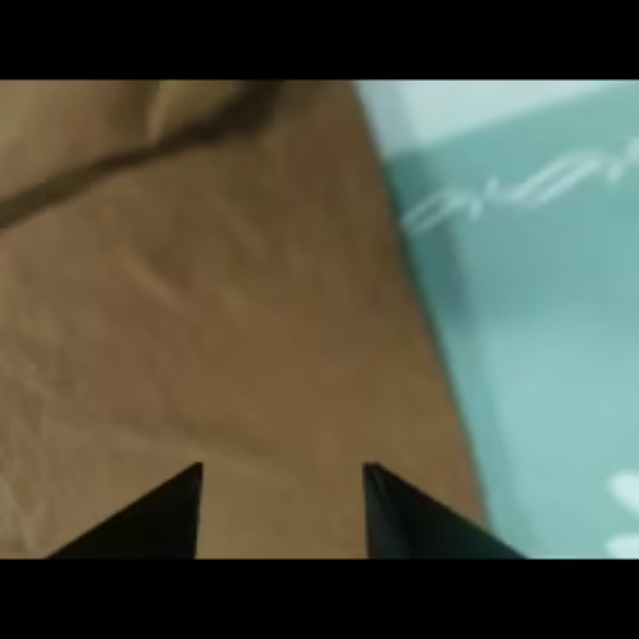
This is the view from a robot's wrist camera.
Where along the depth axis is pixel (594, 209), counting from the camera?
It's 16.6 centimetres away.
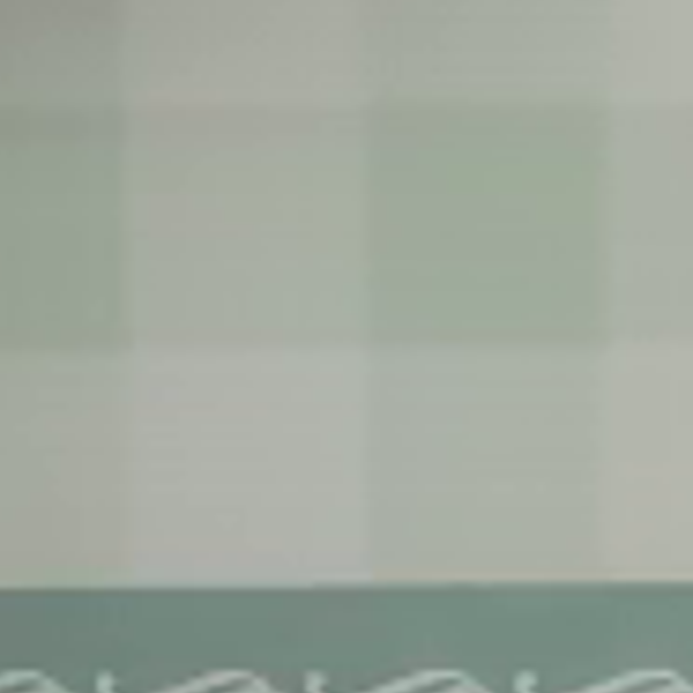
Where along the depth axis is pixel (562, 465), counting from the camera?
It's 29.6 centimetres away.
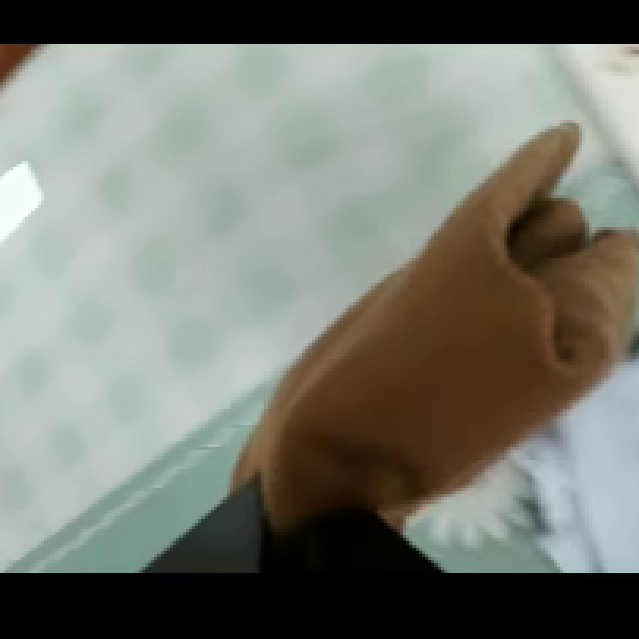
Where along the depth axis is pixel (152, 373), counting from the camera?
It's 62.8 centimetres away.
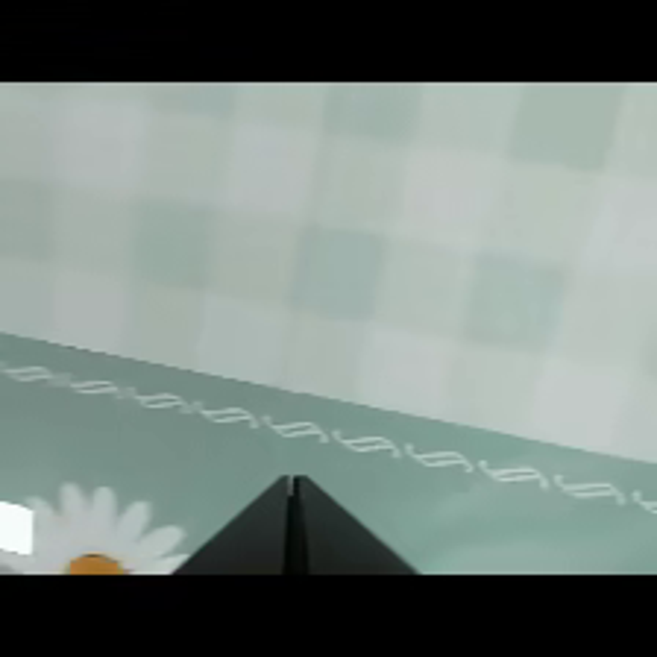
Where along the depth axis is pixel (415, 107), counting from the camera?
It's 29.2 centimetres away.
